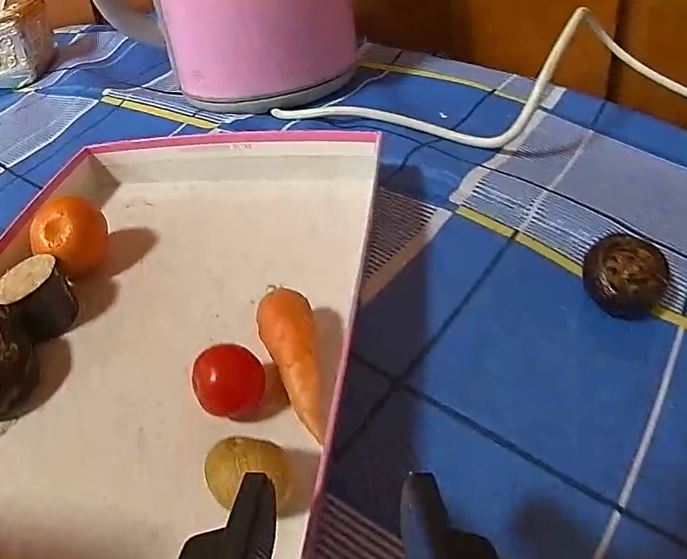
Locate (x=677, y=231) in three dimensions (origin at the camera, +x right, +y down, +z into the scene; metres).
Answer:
(0.190, -0.032, 0.271)

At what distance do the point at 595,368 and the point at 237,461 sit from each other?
0.148 metres

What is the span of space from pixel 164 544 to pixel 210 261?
0.141 metres

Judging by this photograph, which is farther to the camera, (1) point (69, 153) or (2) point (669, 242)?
(1) point (69, 153)

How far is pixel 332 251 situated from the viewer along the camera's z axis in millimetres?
255

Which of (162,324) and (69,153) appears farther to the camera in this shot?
(69,153)

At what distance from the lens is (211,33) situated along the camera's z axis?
350mm

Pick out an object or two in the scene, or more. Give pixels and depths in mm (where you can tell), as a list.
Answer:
- pink-rimmed tray [363, 218]
- blue checked tablecloth [528, 397]: 200 mm

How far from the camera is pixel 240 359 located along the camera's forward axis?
18.3cm

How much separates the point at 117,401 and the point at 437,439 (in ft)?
0.407

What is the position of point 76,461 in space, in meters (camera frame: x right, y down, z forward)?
(-0.101, 0.066, 0.179)

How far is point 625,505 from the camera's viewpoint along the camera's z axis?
163 millimetres

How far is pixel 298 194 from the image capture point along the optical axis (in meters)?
0.295

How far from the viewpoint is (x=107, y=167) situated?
0.322 meters

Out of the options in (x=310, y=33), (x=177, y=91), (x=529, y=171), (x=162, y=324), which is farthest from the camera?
(x=177, y=91)

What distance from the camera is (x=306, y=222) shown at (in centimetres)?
27.6

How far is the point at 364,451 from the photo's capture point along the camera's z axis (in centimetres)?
18.4

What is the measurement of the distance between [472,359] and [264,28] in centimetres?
26.8
